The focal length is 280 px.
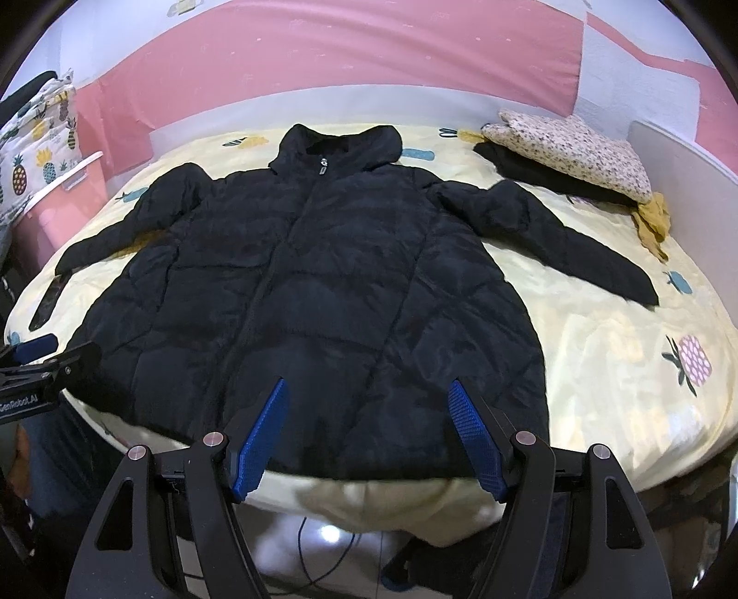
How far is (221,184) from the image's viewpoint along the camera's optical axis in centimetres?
42.8

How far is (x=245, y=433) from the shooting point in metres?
0.075

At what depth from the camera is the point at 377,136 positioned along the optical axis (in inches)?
19.96

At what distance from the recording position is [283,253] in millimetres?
294

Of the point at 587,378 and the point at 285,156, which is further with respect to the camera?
the point at 285,156

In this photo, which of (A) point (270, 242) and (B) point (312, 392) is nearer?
(B) point (312, 392)

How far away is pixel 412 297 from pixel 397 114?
82.8 centimetres

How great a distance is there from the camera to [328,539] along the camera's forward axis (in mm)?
422

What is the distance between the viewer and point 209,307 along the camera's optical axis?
232mm

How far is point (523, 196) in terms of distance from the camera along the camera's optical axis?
37.4cm

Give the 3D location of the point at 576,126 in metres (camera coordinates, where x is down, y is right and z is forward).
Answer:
(-0.503, 0.578, 0.499)

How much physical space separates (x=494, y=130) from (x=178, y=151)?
1091 mm

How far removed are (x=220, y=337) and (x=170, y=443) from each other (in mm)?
103

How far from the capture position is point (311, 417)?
0.167m

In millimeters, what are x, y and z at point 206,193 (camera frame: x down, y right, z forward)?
(-197, -275, 401)

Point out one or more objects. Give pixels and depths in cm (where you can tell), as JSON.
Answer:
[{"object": "black quilted puffer jacket", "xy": [318, 285], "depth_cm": 25.6}, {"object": "mustard cloth", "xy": [653, 221]}]

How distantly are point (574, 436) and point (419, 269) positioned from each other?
8.84 inches
